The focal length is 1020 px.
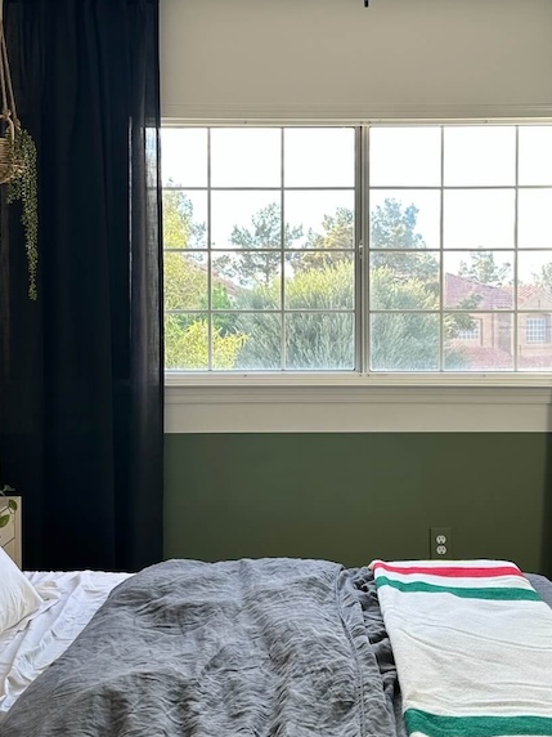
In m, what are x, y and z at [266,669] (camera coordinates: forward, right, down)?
(2.17, -0.02, 0.63)

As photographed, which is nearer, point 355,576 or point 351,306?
point 355,576

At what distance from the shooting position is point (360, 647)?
2.27m

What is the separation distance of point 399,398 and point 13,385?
60.8 inches

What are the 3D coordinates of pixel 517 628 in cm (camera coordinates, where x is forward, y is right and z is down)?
(234, 55, 59)

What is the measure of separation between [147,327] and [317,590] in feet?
5.46

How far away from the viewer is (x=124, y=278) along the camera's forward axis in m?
4.05

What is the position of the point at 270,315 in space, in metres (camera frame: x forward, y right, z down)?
(4.29, -0.02, -0.23)

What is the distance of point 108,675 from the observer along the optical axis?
207cm

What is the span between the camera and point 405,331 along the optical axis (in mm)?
4270

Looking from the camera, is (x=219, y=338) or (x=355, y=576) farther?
(x=219, y=338)

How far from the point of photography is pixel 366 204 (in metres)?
4.23

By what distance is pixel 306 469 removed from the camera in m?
4.20

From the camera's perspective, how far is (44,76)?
4.01 m

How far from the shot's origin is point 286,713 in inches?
75.3

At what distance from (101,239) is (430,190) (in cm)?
137

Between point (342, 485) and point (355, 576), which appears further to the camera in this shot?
point (342, 485)

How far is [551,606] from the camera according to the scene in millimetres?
2599

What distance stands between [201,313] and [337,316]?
0.57 metres

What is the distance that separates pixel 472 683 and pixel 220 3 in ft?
9.89

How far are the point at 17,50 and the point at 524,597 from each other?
2843 mm
